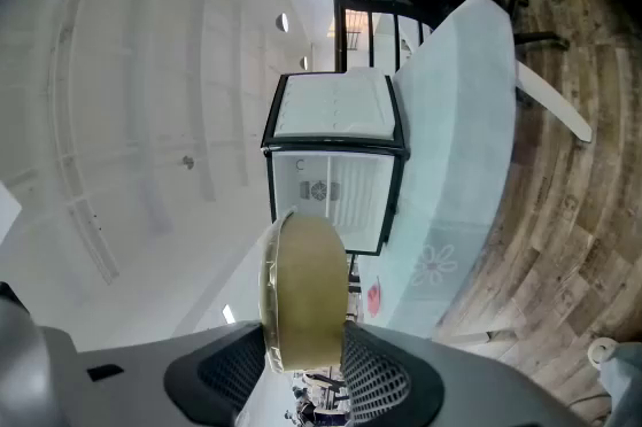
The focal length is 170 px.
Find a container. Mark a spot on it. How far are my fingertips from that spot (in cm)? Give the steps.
Where the fingertips would meet: at (294, 316), depth ≈ 10.7 cm
Container: at (306, 287), depth ≈ 9.4 cm
Forward = object depth - fingertip depth = 9.4 - 10.7 = -1.3 cm
Right of the fingertips ≈ 0.8 cm
Down from the fingertips ≈ -2.4 cm
Distance = sqrt(forward^2 + right^2 + down^2) = sqrt((-1.3)^2 + 0.8^2 + (-2.4)^2) = 2.8 cm
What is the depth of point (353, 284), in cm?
159.3
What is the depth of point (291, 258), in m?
0.10
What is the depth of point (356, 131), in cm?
44.4
